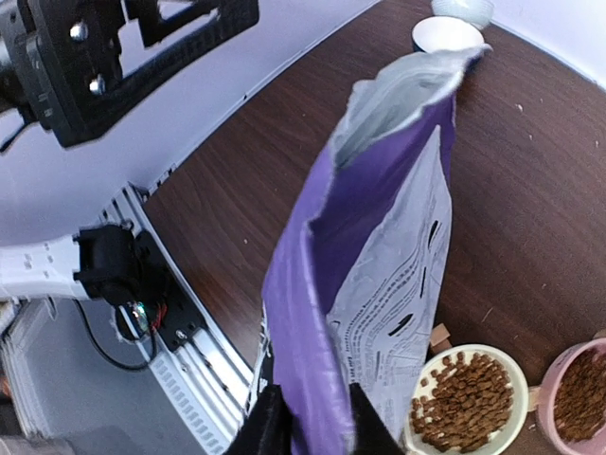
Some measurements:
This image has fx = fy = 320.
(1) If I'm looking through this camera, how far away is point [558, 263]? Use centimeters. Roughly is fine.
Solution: I'd say 31 cm.
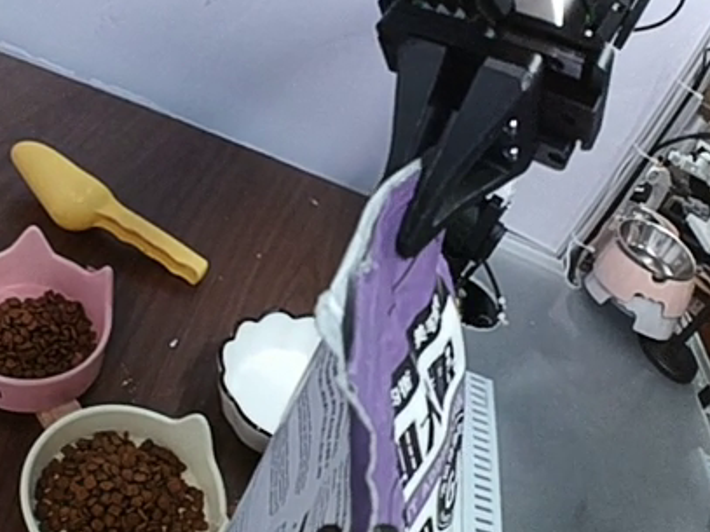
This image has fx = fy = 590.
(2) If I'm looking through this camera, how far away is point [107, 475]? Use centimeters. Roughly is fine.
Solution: I'd say 32 cm.
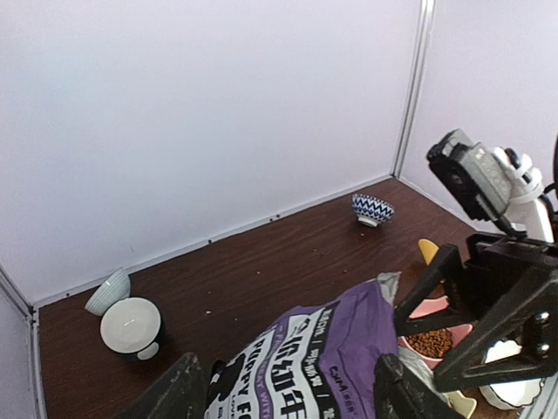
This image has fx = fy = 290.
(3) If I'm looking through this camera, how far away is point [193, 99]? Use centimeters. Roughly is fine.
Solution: I'd say 51 cm.
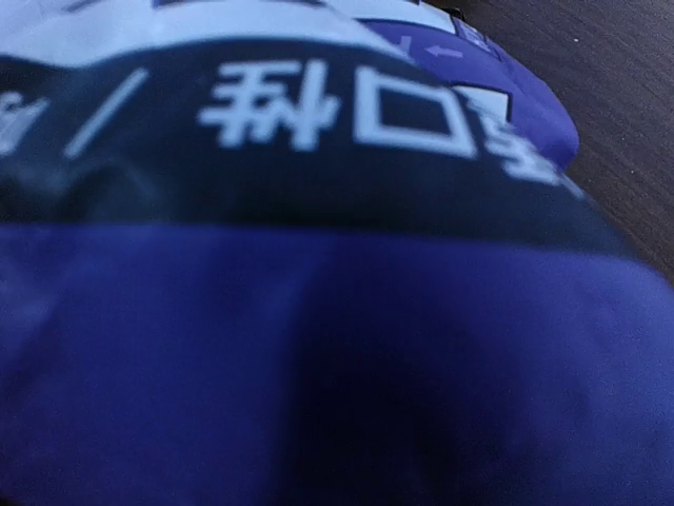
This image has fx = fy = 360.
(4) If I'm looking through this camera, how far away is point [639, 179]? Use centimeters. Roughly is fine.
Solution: I'd say 19 cm.
